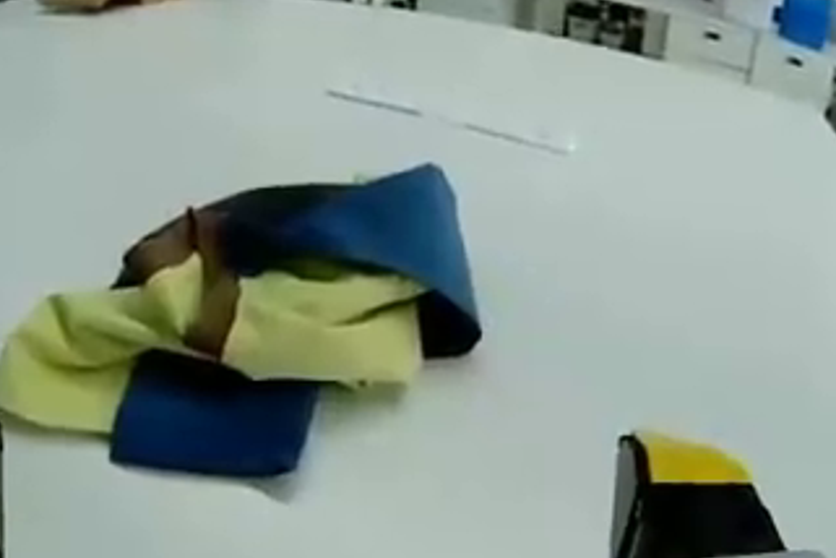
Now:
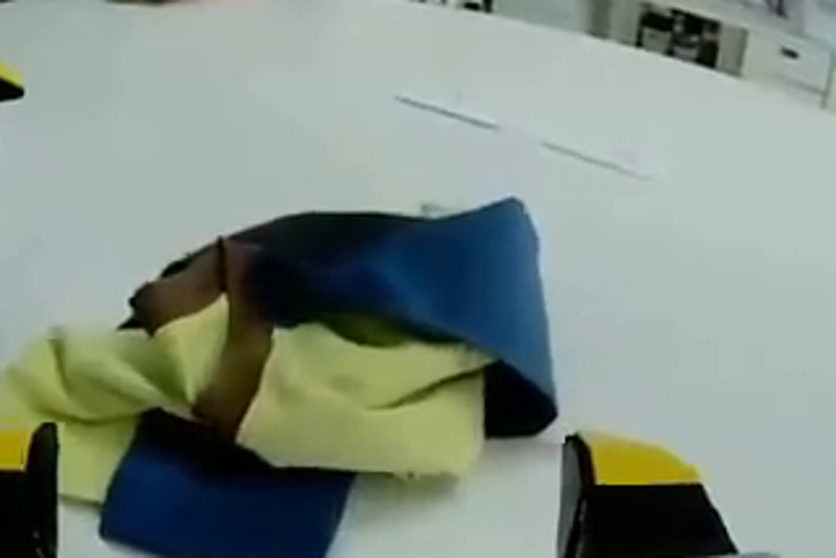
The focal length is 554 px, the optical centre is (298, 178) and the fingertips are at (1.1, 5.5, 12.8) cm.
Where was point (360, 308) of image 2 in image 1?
[311, 253]
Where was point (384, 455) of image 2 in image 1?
[343, 364]
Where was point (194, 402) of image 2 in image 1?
[184, 334]
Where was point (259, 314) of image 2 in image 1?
[227, 267]
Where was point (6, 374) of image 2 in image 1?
[15, 335]
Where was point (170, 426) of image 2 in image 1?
[163, 360]
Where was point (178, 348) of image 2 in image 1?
[167, 292]
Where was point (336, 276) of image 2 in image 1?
[288, 232]
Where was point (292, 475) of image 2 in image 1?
[269, 388]
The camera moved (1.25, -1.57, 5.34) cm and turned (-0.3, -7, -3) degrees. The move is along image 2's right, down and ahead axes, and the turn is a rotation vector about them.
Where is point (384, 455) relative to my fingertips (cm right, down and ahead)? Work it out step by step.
In image 1: (343, 364)
Lens distortion: too large to triangulate
Depth ≈ 18.0 cm
Right of the camera ≈ 3.1 cm
Down from the camera ≈ 9.9 cm
Offset = (right, down, depth) - fingertips = (3.1, 9.9, 18.0) - (1.1, 5.5, 12.8) = (2.0, 4.4, 5.2) cm
Between the fingers? no
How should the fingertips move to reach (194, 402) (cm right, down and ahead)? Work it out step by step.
In image 1: (184, 334)
Lens distortion: too large to triangulate
Depth ≈ 19.1 cm
Right of the camera ≈ -3.9 cm
Down from the camera ≈ 8.3 cm
Offset = (right, down, depth) - fingertips = (-3.9, 8.3, 19.1) - (1.1, 5.5, 12.8) = (-5.0, 2.8, 6.3) cm
Between the fingers? no
